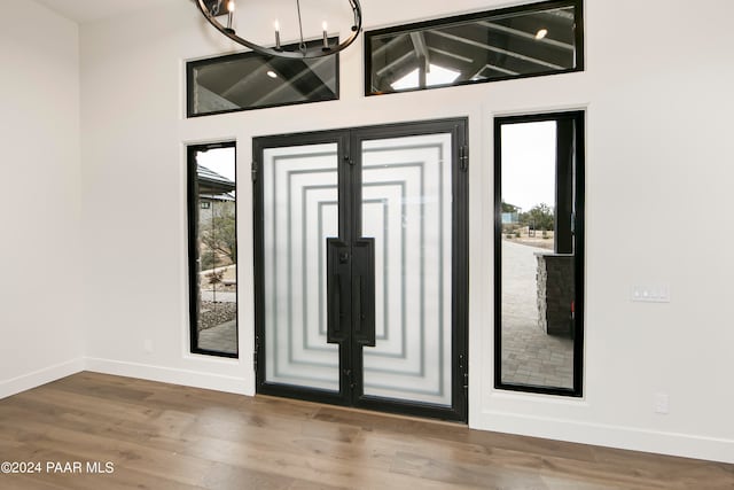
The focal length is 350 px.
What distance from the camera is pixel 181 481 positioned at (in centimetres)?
216

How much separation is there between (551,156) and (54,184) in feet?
15.6

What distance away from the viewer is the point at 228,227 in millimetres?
3564

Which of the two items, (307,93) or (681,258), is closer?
(681,258)

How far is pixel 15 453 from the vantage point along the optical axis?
7.94 feet

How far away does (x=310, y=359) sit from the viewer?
127 inches

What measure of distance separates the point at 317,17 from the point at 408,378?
3.18 meters

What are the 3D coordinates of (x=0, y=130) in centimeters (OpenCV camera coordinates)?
(-335, -105, 322)

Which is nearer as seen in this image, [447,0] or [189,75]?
[447,0]

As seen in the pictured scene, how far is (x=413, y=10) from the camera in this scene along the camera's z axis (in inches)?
111

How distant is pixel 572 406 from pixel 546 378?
253mm

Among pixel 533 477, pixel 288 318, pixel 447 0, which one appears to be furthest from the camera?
pixel 288 318

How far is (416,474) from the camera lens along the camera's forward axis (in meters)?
2.21

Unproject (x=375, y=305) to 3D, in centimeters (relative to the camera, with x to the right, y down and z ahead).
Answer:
(7, 52, 303)

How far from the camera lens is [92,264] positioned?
12.7ft

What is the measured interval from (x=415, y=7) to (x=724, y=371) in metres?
3.40

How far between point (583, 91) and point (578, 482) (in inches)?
101

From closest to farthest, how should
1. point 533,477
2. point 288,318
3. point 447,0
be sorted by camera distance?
point 533,477
point 447,0
point 288,318

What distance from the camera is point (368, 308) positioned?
3029 mm

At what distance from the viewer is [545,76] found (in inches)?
102

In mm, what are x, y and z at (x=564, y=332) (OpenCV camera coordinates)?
(1552, 684, 2764)

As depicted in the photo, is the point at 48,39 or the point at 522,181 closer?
the point at 522,181

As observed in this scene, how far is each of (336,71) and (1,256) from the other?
348cm
